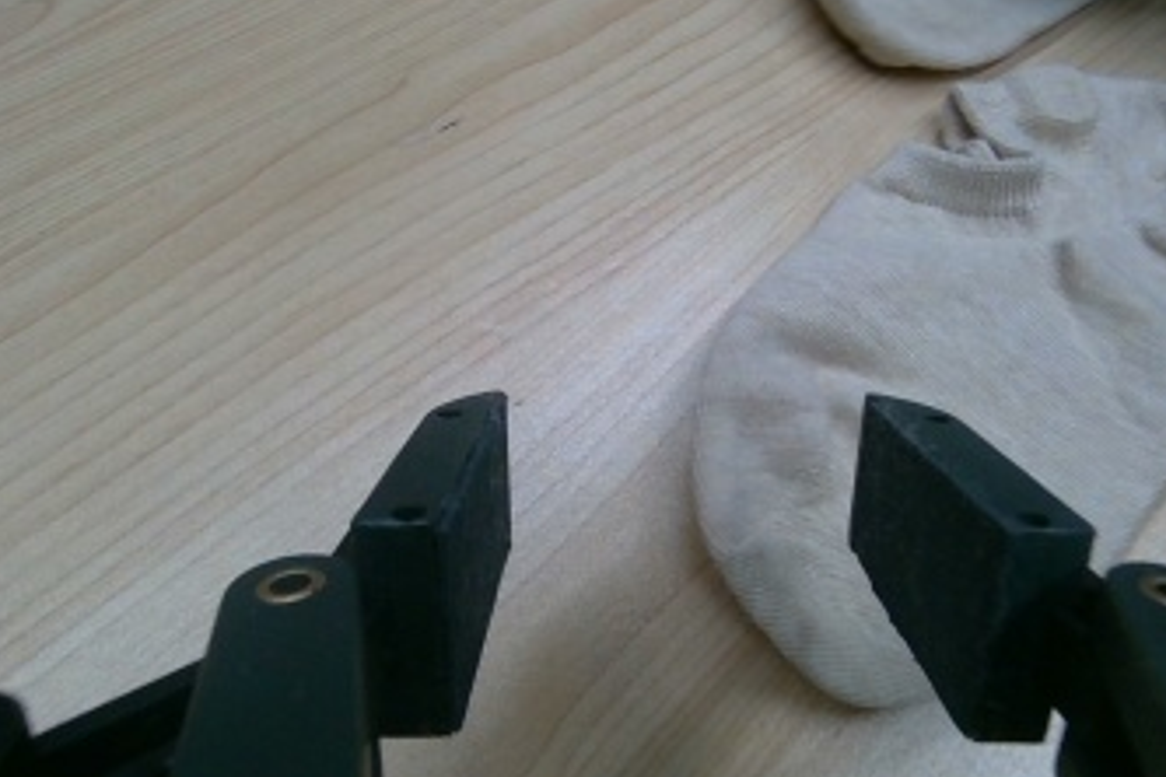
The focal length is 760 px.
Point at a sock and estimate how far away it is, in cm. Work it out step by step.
Location: (1024, 285)
Endpoints: (828, 213), (1148, 512)
Apparent span = sqrt((1148 - 828)**2 + (512 - 213)**2) = 438 px
Real span ~ 8.5 cm
Distance from the camera = focal length * real span / apparent span = 760 * 8.5 / 438 = 14.7 cm
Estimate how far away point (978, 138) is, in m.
0.175
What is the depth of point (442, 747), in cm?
11.7
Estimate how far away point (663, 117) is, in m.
0.191
